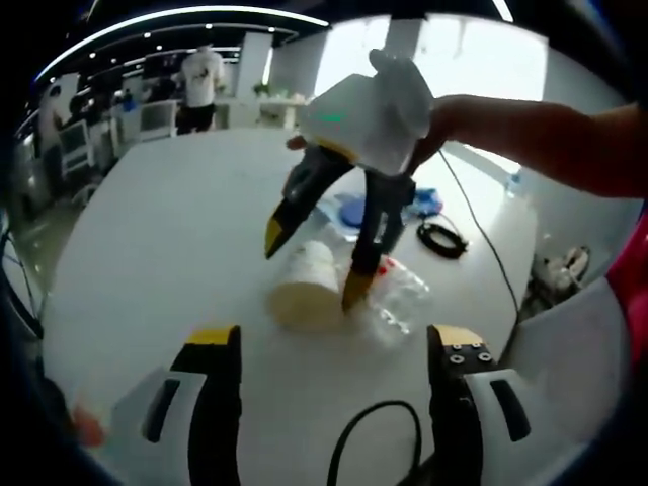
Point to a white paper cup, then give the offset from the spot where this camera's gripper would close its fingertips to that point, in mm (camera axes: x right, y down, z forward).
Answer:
[297, 302], offset (-28, 6, 55)

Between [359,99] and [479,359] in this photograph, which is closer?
[479,359]

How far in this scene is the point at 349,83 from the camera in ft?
0.348

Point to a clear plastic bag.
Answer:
[402, 298]

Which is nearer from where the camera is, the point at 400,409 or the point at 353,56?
the point at 400,409

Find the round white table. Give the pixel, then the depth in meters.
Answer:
[162,233], 0.261 meters

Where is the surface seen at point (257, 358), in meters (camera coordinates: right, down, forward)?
(-0.071, 0.114, 0.170)

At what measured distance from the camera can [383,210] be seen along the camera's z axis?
16.9 cm

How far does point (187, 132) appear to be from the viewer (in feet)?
6.137

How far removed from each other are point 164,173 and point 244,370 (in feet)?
1.727

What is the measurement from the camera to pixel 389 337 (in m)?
0.217

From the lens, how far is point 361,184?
21.55 inches

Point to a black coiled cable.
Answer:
(437, 238)

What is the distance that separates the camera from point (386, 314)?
226mm

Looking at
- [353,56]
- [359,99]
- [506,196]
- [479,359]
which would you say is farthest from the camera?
[353,56]

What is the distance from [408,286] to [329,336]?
103 mm

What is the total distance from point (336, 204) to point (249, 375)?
320mm

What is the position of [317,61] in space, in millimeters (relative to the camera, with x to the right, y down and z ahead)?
(-335, -3810, 3490)

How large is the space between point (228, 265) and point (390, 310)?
205mm

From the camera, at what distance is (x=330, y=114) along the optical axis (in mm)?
110

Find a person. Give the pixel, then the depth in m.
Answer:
(203, 80), 1.568 m

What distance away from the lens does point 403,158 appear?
5.11 inches
